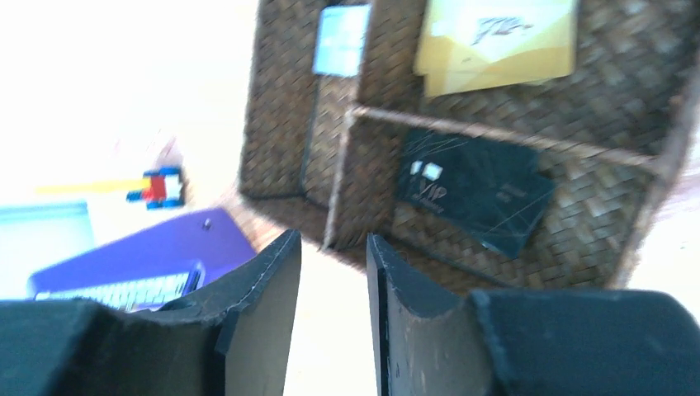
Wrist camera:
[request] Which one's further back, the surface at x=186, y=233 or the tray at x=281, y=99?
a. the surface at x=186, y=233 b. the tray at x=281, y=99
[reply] a.
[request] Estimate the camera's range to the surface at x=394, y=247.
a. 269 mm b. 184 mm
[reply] a.
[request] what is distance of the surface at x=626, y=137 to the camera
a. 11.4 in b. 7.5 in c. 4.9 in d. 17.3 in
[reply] b.
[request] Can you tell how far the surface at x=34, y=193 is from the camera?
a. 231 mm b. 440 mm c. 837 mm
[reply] b.
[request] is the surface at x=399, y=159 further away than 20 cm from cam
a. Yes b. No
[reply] a.
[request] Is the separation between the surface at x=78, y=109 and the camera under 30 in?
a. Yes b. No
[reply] a.
